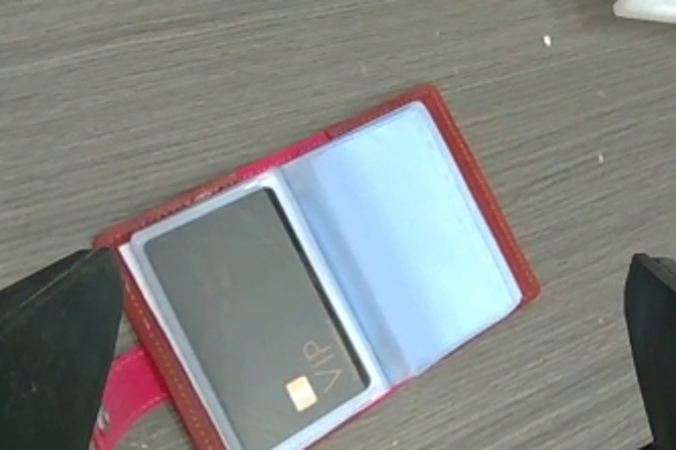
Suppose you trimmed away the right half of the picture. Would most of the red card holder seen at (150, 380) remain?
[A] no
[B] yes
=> B
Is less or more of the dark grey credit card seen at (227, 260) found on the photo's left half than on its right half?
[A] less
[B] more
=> B
